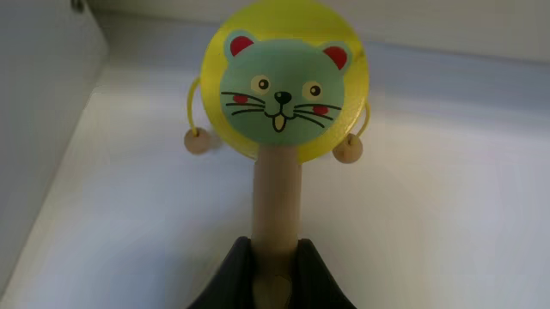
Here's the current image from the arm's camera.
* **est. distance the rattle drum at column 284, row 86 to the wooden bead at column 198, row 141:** 0.066 metres
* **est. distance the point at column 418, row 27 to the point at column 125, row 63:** 0.181 metres
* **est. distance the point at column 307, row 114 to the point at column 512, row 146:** 0.154 metres
